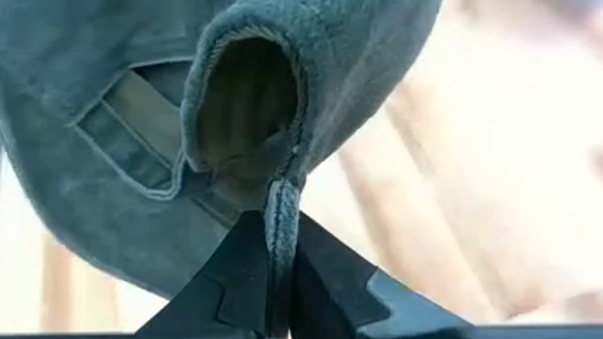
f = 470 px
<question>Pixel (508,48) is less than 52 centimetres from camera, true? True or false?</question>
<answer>true</answer>
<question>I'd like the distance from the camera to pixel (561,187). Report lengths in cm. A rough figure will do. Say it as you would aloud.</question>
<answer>twenty-seven centimetres</answer>
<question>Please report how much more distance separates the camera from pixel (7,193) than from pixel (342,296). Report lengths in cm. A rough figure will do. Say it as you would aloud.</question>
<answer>thirty-five centimetres</answer>
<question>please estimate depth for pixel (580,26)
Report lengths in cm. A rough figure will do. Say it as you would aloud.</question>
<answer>thirty-one centimetres</answer>
